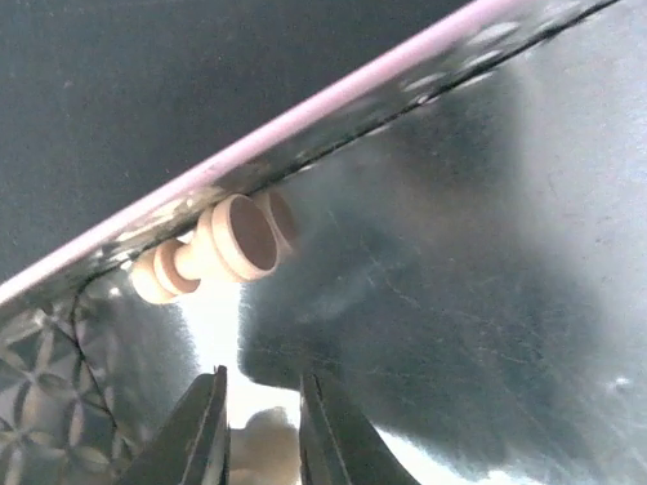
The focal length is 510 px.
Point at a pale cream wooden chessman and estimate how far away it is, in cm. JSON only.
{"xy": [233, 247], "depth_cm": 8.4}
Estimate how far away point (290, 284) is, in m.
0.099
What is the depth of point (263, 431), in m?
0.105
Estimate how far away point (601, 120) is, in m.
0.078
